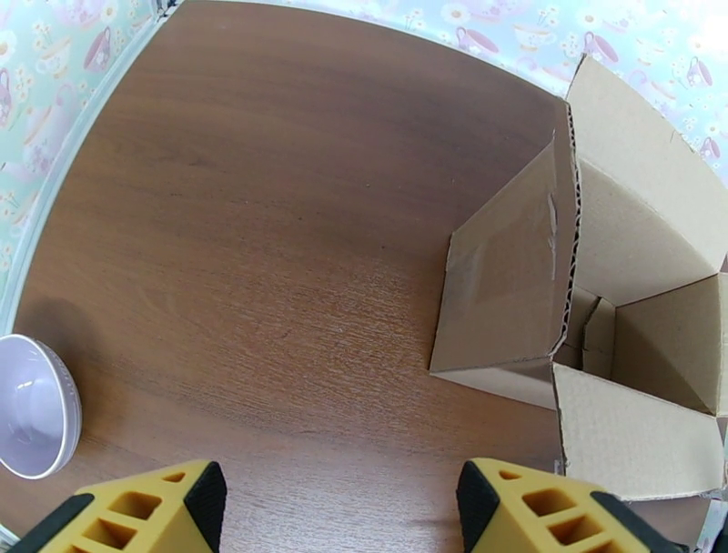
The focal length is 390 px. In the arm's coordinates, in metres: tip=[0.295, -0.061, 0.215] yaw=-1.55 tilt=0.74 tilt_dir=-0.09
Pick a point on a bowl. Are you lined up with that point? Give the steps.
Bowl: at (39, 394)
Where the gripper would land if lowered straight down: (317, 414)
Error right in the image ≈ -0.252 m
Error up in the image ≈ -0.009 m (measured parallel to the ground, though from here the point appears above the landing spot)
Image right, in the arm's axes = (cos(yaw), sin(yaw)) = (cos(-1.55), sin(-1.55)) = (0.021, -1.000)
Image up, in the arm's axes = (-sin(yaw), cos(yaw)) = (1.000, 0.021)
Move = error right · image right + error up · image up = -0.252 · (0.021, -1.000) + (-0.009) · (1.000, 0.021) = (-0.014, 0.252) m
New position = tip + move = (0.295, -0.061) + (-0.014, 0.252) = (0.281, 0.191) m
Distance to move = √((-0.014)² + 0.252²) = 0.252 m
Lined up (within 0.02 m)? 0.252 ≥ 0.02, so no
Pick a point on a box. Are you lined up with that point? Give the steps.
Box: at (585, 307)
Where the gripper would land if lowered straight down: (317, 414)
Error right in the image ≈ 0.283 m
Error up in the image ≈ 0.090 m
Image right, in the arm's axes = (cos(yaw), sin(yaw)) = (cos(-1.55), sin(-1.55)) = (0.021, -1.000)
Image up, in the arm's axes = (-sin(yaw), cos(yaw)) = (1.000, 0.021)
Move = error right · image right + error up · image up = 0.283 · (0.021, -1.000) + 0.090 · (1.000, 0.021) = (0.096, -0.281) m
New position = tip + move = (0.295, -0.061) + (0.096, -0.281) = (0.391, -0.342) m
Distance to move = √(0.096² + (-0.281)²) = 0.297 m
Lined up (within 0.02 m)? 0.297 ≥ 0.02, so no
